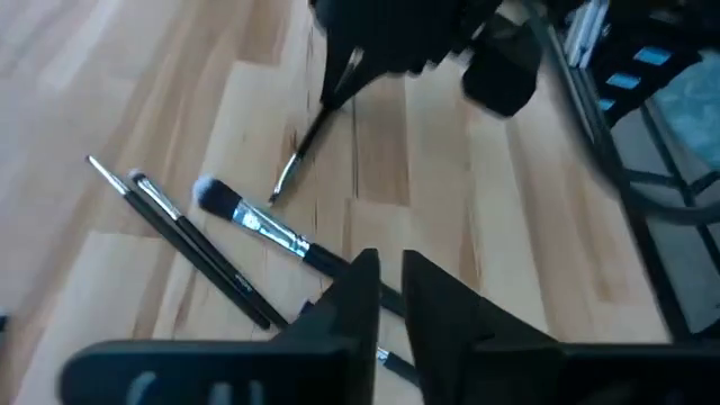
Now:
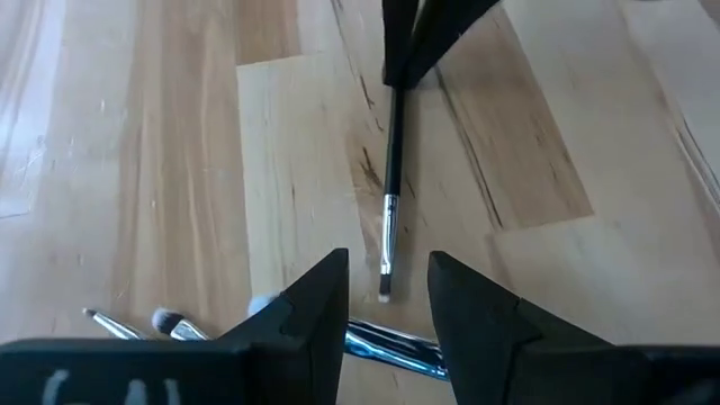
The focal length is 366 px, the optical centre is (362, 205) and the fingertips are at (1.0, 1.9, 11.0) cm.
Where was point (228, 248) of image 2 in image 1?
[192, 152]
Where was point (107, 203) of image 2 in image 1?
[120, 101]
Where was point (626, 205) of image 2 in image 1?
[428, 208]
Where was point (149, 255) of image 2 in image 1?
[138, 140]
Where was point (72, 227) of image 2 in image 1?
[90, 108]
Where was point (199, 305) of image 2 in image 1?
[162, 176]
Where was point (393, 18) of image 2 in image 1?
[332, 66]
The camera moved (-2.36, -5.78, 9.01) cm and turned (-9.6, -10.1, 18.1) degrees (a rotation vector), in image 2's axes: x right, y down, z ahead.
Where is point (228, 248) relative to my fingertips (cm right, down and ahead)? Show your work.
Same point in image 1: (192, 152)
Lens distortion: small
Without the rotation = (192, 152) rotated by (9.6, 10.1, -18.1) degrees = (244, 138)
Parallax in y = 138 - 248 = -110 px
Pixels from centre = 138 - 205 = -67 px
Depth = (focal length * move down - pixels from centre * move ahead) / parallax = (366 * (-5.78) - (-67) * 9.01) / (-110) = (-2115.48 - (-603.67)) / (-110) = -1511.81 / (-110) = 13.7 cm
Right of the camera = (x - centre x) * depth / focal length = (228 - 362) * 13.7 / 366 = -5.0 cm
Down from the camera = (y - centre y) * depth / focal length = (248 - 205) * 13.7 / 366 = 1.6 cm
From the fingertips = (right, down, depth) - fingertips = (-5.0, 1.6, 13.7) - (1.0, 1.9, 11.0) = (-6.0, -0.3, 2.7) cm
Between the fingers? no
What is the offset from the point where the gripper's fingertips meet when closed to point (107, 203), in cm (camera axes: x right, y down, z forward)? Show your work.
Same point in image 1: (120, 101)
Lens distortion: small
Without the rotation = (120, 101) rotated by (9.6, 10.1, -18.1) degrees = (168, 114)
Parallax in y = 114 - 203 = -89 px
Pixels from centre = 114 - 205 = -91 px
Depth = (focal length * move down - pixels from centre * move ahead) / parallax = (366 * (-5.78) - (-91) * 9.01) / (-89) = (-2115.48 - (-819.91)) / (-89) = -1295.57 / (-89) = 14.6 cm
Right of the camera = (x - centre x) * depth / focal length = (107 - 362) * 14.6 / 366 = -10.2 cm
Down from the camera = (y - centre y) * depth / focal length = (203 - 205) * 14.6 / 366 = -0.1 cm
From the fingertips = (right, down, depth) - fingertips = (-10.2, -0.1, 14.6) - (1.0, 1.9, 11.0) = (-11.2, -2.0, 3.6) cm
Between the fingers? no
